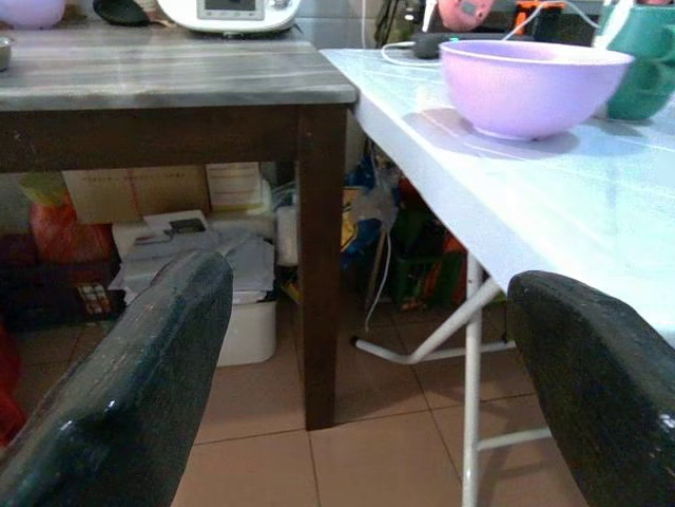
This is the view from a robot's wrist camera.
- farther object (the dark table leg | the bowl at x=519, y=90): The dark table leg.
- object width the dark table leg: 6.0 cm.
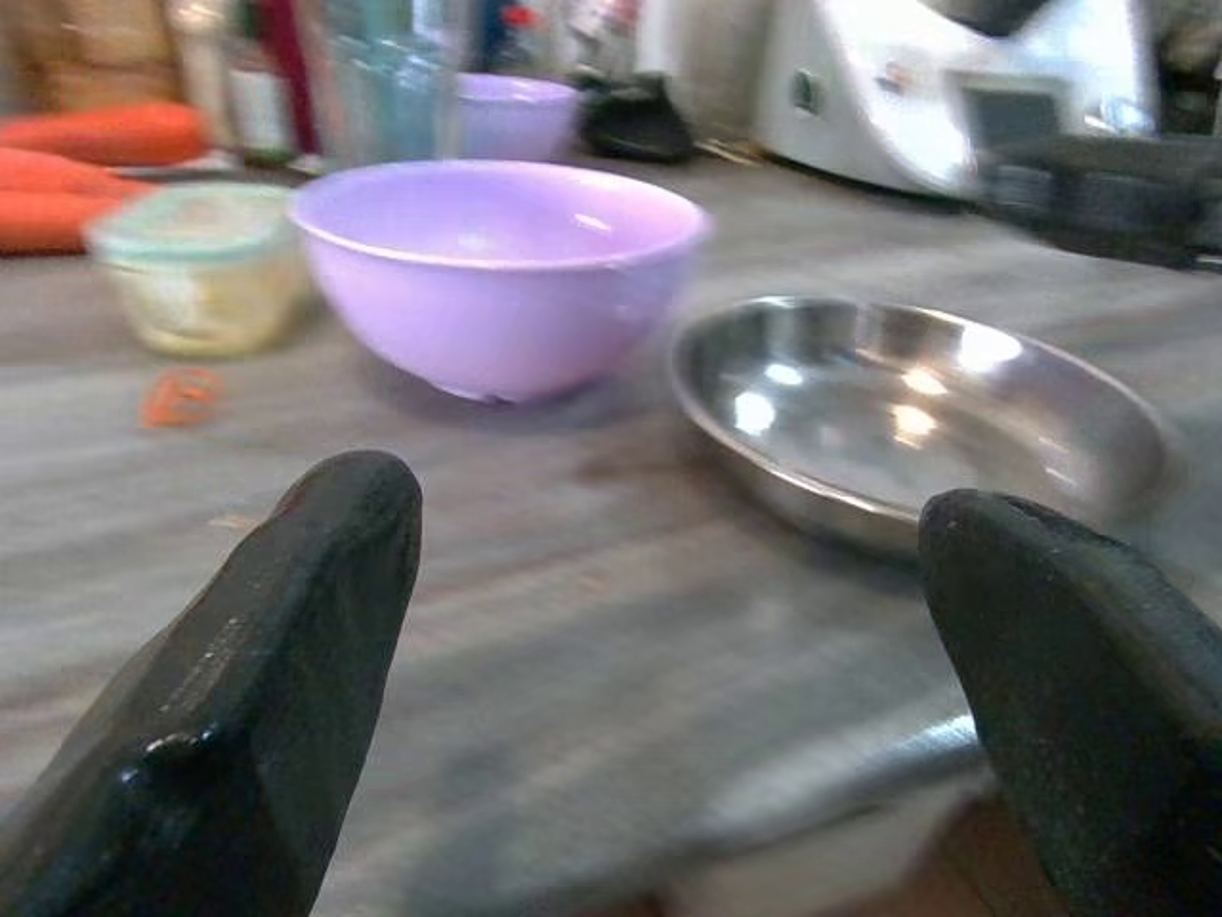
- object width the purple bowl at x=503, y=281: 11.7 cm.
